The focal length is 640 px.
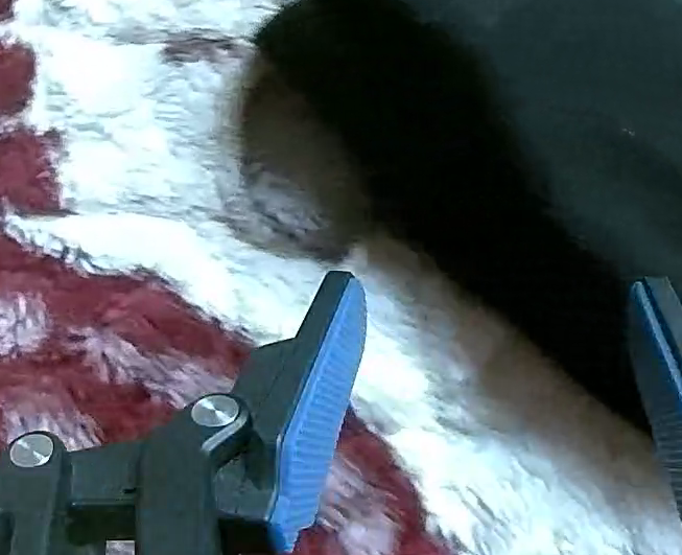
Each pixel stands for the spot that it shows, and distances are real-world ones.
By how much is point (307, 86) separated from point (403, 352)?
0.065 metres

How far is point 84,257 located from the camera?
133mm

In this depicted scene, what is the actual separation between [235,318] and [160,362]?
19mm

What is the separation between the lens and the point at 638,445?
0.515 feet

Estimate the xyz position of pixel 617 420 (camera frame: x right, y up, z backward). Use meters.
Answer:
(0.070, -0.041, -0.157)

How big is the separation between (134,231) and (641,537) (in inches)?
5.83

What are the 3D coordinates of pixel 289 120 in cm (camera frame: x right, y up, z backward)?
(-1.3, 3.8, -15.8)

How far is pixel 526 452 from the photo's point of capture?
14.7 centimetres

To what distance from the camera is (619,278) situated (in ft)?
0.413

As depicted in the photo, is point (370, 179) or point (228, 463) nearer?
point (228, 463)

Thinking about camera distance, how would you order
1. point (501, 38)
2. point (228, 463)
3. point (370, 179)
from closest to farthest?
point (228, 463), point (501, 38), point (370, 179)

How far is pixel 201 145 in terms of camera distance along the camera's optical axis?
0.490 ft

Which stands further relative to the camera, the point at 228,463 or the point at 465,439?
the point at 465,439

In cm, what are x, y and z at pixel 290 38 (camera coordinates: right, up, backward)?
(-1.3, 5.4, -14.1)

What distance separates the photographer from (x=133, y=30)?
0.495ft

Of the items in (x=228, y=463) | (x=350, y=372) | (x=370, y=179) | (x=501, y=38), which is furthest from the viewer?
(x=370, y=179)

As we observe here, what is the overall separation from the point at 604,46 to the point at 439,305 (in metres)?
0.082

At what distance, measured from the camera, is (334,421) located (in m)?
0.101

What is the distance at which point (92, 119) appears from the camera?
14.1cm

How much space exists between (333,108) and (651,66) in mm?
92

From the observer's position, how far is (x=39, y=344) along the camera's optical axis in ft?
0.409

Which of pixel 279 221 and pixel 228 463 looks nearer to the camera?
pixel 228 463
